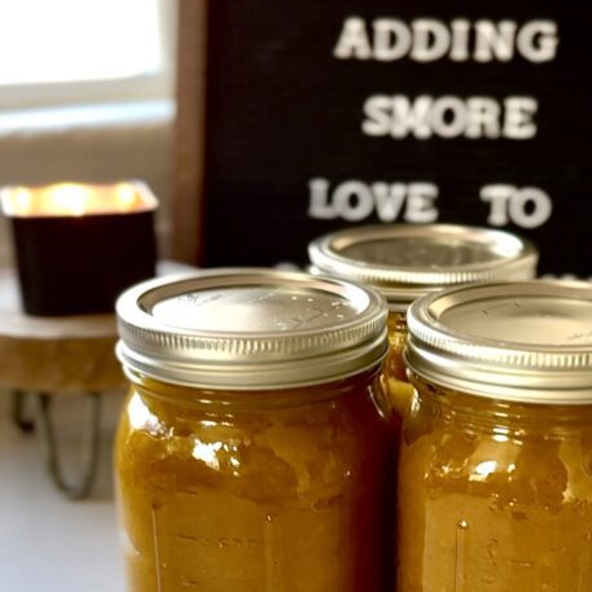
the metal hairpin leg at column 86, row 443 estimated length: 5.7 cm
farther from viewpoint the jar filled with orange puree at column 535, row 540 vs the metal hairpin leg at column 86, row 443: the metal hairpin leg
